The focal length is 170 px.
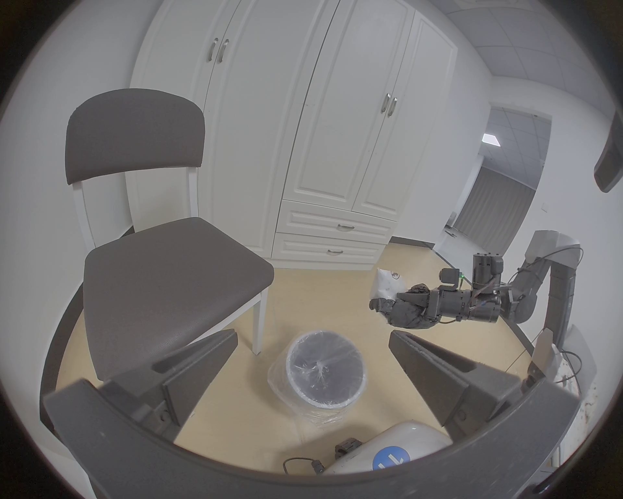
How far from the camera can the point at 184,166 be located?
39.2cm

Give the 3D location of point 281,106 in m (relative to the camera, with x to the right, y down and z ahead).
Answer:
(-0.120, -0.590, 0.555)

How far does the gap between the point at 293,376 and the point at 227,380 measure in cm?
30.7

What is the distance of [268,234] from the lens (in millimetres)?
892

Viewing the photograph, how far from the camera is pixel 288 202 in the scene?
81.4 cm

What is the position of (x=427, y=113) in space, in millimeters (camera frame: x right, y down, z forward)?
(669, -782, 668)

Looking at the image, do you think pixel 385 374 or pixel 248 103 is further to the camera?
pixel 385 374

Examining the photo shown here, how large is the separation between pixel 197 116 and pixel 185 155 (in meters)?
0.117

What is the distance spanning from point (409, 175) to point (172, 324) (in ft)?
3.990

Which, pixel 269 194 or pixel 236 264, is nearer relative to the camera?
pixel 236 264

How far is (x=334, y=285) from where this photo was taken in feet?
3.488

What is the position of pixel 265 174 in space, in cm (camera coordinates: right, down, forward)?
(-20.4, -34.4, 70.9)

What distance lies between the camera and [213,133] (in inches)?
21.41

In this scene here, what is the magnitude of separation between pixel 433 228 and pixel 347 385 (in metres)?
2.443

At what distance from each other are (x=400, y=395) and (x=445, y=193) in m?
2.294

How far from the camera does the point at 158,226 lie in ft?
1.221

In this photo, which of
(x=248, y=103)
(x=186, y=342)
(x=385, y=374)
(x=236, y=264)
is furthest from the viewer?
(x=385, y=374)

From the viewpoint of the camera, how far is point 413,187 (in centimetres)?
94.9

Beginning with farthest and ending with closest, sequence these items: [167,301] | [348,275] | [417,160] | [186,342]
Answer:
[348,275], [417,160], [167,301], [186,342]

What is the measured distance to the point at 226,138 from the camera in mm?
573

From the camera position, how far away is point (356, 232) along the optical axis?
1.033 meters

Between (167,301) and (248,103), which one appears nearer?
(167,301)

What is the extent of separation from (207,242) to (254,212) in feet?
1.459
